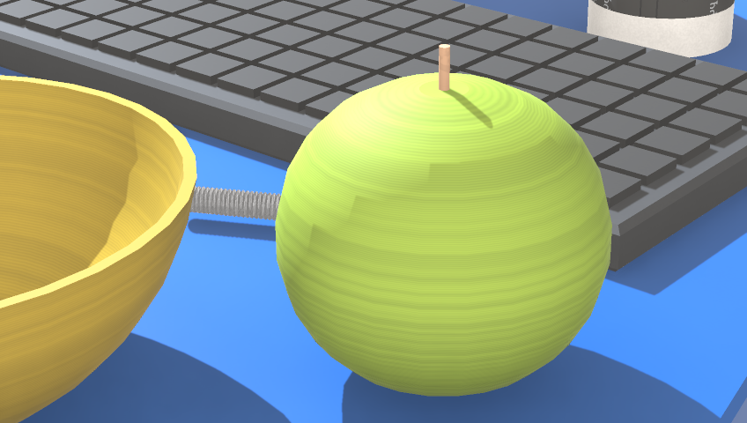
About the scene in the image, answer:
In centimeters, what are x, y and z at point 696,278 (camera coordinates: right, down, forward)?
(8.6, 1.8, 46.1)

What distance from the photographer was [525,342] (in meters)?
0.378

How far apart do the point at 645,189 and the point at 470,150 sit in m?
0.122

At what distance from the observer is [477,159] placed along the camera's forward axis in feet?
1.213

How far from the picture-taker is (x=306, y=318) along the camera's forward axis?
39.1 cm

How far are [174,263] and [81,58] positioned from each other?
0.137m

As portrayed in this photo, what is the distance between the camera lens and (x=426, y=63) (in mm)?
565

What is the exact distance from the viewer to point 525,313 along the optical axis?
373 millimetres

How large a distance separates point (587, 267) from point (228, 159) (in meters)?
0.184

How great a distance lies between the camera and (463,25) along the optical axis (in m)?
0.600

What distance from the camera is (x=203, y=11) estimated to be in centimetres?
61.6

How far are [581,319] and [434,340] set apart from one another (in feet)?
0.126

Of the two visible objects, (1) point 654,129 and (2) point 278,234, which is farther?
(1) point 654,129

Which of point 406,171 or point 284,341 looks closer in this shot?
point 406,171

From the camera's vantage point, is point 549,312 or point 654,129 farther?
point 654,129

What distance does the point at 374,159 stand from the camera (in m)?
0.373

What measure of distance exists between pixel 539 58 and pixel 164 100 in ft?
0.407

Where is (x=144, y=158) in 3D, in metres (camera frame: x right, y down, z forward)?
(-0.057, -0.013, 0.429)

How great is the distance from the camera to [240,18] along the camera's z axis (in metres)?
0.609

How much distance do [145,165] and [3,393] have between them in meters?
0.091

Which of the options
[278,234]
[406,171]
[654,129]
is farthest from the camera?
[654,129]

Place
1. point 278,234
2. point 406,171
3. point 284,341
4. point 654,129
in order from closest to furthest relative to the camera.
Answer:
point 406,171, point 278,234, point 284,341, point 654,129

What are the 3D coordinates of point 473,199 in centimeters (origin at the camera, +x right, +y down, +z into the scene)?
(2.1, -0.3, 36.6)
